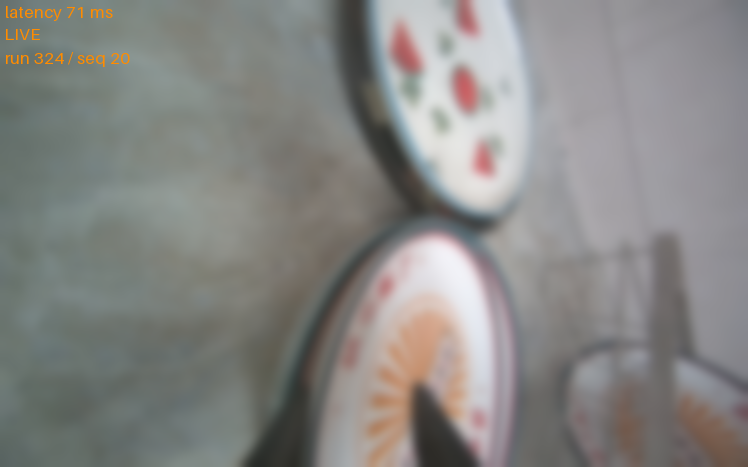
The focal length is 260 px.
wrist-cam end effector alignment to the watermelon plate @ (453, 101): 7.6 cm right; 9.3 cm up
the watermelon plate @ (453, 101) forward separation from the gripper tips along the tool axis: 17.2 cm
